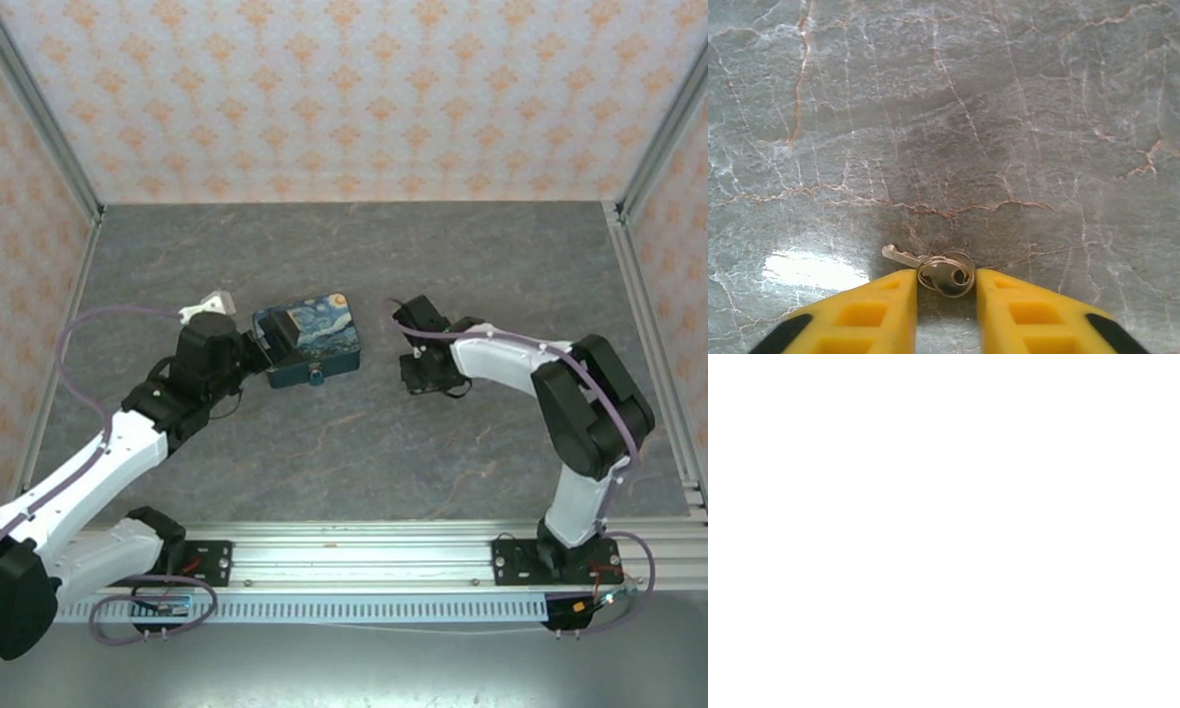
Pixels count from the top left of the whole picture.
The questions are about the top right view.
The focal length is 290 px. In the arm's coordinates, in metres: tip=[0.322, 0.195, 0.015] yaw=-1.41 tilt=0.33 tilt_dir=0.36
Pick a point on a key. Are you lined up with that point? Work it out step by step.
Key: pixel (943, 272)
Where the gripper would land: (948, 283)
Gap right in the picture ≈ -0.002 m
Gap up in the picture ≈ 0.004 m
Picture right, in the arm's axes = (cos(yaw), sin(yaw)) = (cos(-1.41), sin(-1.41)) = (0.160, -0.987)
Picture up, in the arm's axes = (-sin(yaw), cos(yaw)) = (0.987, 0.160)
Move = gap right × picture right + gap up × picture up = -0.002 × (0.160, -0.987) + 0.004 × (0.987, 0.160) = (0.004, 0.003) m
New position = tip + move = (0.322, 0.195) + (0.004, 0.003) = (0.326, 0.198) m
Distance to move = √(0.004² + 0.003²) = 0.005 m
Lined up (within 0.02 m)? 0.005 < 0.02, so yes
